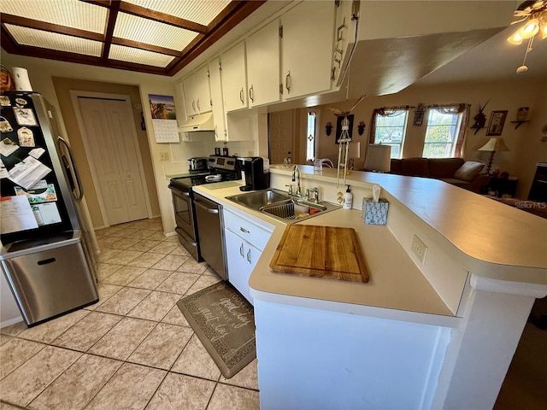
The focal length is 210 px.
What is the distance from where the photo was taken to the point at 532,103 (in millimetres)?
4406

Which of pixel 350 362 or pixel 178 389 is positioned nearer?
pixel 350 362

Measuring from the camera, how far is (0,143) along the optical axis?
152 centimetres

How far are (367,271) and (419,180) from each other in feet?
3.15

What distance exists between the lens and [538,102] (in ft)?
14.2

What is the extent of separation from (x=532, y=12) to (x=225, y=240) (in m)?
3.50

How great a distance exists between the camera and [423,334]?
0.67m

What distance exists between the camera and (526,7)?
190 cm

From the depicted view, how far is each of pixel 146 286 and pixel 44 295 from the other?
714 millimetres

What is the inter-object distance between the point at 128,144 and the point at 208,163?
1670 mm

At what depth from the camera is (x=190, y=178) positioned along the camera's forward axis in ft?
9.02

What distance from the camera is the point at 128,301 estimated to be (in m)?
1.93

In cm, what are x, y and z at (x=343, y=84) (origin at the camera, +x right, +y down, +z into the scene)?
(40, -70, 121)

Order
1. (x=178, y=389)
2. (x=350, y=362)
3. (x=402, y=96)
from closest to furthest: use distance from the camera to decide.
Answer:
(x=350, y=362), (x=178, y=389), (x=402, y=96)

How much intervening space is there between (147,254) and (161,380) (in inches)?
71.8

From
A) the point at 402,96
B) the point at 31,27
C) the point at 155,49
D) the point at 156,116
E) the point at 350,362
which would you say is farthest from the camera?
the point at 402,96

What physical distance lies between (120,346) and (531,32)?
175 inches

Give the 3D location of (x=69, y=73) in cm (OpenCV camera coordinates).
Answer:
(-238, -153, 246)

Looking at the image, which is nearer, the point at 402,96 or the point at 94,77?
the point at 94,77

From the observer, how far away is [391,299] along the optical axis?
0.68 meters

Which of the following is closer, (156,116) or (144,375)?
(144,375)

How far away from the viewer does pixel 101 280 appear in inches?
88.4

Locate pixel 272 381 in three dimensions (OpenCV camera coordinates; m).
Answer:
(-0.01, 0.74, 0.89)
